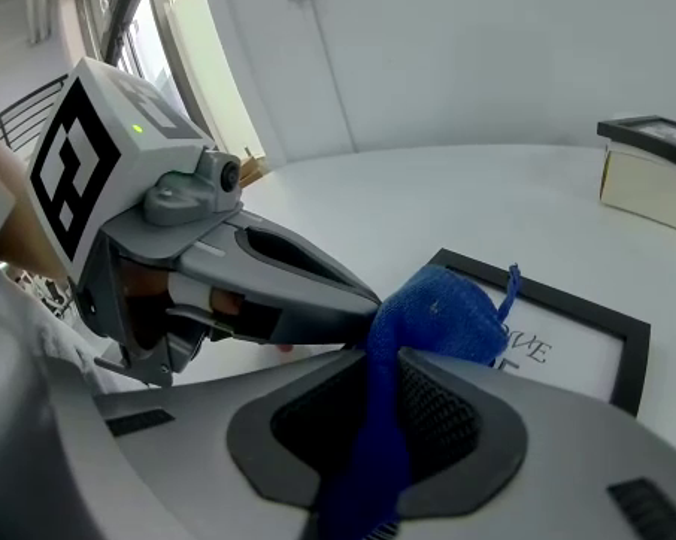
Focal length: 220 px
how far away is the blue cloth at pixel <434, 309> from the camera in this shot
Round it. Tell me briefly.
Roughly 11 cm.
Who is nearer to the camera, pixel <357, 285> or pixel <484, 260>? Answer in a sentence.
The closer one is pixel <357, 285>.
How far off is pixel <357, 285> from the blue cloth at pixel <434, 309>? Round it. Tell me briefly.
Roughly 5 cm in a straight line.
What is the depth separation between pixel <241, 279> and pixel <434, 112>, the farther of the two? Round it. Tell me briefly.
32 cm behind.
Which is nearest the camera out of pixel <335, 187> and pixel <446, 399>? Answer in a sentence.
I'd say pixel <446, 399>.
